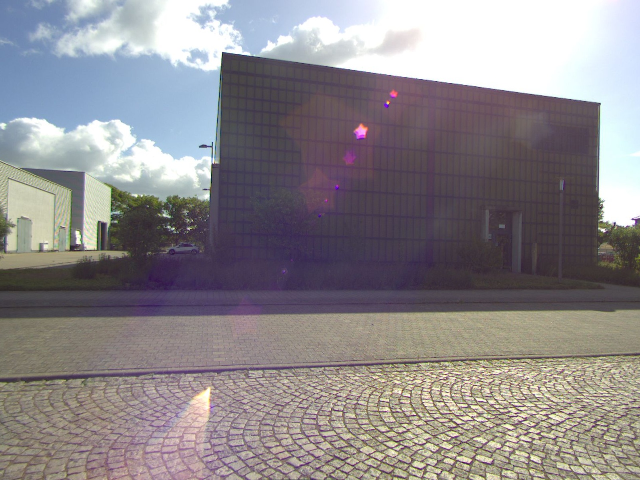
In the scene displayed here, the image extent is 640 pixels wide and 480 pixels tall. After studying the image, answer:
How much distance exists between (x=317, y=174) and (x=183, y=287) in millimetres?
11170

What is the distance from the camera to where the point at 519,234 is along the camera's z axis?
2382 cm

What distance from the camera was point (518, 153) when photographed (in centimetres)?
2365

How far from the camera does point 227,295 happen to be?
30.6ft

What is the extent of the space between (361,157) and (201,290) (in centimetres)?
1328

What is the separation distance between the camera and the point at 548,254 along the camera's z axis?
22443 millimetres

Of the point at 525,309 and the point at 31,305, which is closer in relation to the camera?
the point at 31,305

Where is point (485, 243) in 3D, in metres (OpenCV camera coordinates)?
(7.95, 0.17, 19.38)

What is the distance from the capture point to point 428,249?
22.1 meters

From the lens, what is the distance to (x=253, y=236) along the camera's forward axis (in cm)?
1930

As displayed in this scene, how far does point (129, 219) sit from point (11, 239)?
36.2 metres

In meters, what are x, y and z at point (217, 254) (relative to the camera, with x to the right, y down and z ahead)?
(-4.11, 0.55, 15.62)

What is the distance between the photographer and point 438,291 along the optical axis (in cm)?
1161

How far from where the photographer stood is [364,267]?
47.1ft

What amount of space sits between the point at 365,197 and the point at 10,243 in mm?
38746

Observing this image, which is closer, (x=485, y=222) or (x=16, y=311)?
(x=16, y=311)

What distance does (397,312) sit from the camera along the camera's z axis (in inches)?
323

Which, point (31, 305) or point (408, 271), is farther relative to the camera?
point (408, 271)

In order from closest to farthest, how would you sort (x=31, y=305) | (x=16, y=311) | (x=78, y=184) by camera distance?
(x=16, y=311) → (x=31, y=305) → (x=78, y=184)

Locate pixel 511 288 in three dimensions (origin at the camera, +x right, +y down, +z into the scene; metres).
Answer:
(6.04, 1.48, 12.80)

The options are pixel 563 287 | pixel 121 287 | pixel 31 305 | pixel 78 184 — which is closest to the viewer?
pixel 31 305

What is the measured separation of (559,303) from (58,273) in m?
14.5

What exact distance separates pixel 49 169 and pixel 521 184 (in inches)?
2559
